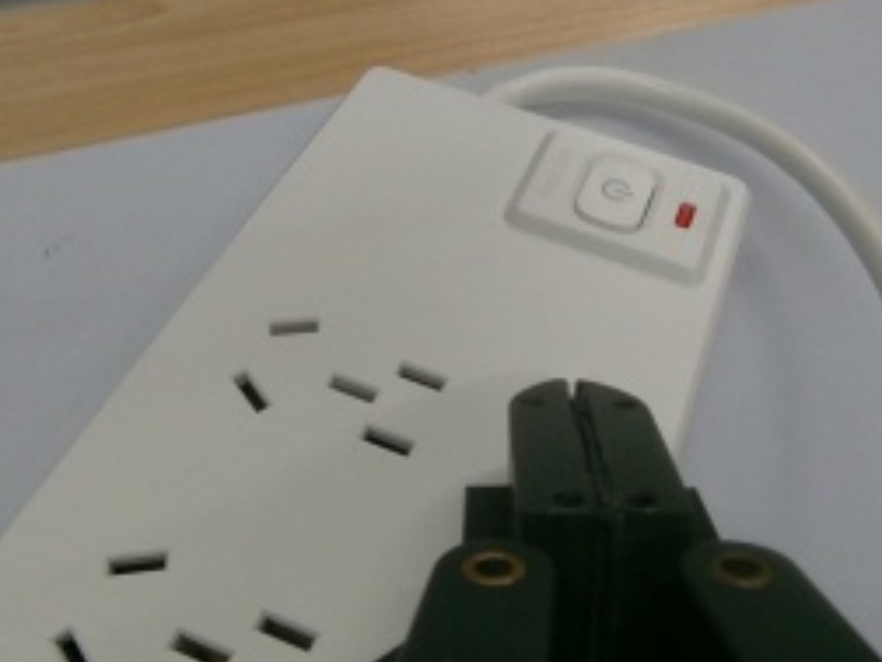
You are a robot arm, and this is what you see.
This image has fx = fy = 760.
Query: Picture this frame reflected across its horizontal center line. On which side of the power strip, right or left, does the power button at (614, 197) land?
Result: Right
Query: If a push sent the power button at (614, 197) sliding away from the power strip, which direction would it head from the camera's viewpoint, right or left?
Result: Right
